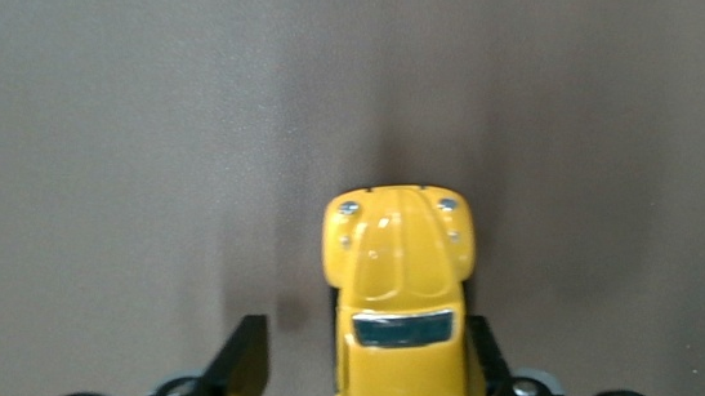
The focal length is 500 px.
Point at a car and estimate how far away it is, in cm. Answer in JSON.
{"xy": [397, 241], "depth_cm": 14.0}
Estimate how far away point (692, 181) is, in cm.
17.6
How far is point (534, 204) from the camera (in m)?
0.174
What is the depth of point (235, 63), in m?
0.167
